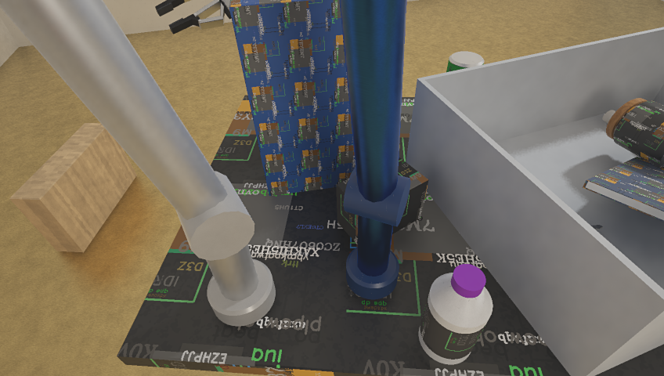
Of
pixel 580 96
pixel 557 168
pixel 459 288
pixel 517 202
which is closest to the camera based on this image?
pixel 459 288

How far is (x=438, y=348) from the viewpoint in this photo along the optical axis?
15.95 inches

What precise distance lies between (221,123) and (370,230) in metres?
2.022

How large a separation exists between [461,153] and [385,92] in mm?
278

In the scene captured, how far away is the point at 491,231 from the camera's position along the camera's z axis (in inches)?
18.93

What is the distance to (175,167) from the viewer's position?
297 millimetres

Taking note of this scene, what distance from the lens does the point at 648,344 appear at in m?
0.388

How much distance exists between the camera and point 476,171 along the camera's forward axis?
47.8 cm

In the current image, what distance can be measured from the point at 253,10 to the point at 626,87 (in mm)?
748

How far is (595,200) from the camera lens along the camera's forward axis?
59.4cm

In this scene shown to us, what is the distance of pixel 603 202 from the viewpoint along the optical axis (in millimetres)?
590

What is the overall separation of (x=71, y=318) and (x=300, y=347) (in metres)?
1.320

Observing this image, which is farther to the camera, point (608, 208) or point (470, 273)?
point (608, 208)

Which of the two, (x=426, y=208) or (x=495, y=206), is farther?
(x=426, y=208)

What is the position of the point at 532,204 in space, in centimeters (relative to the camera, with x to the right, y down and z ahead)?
(21.7, 1.8, 39.8)

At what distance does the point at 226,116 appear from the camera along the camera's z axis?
230.3cm

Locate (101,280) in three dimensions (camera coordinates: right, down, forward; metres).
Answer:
(-0.914, 0.368, 1.462)
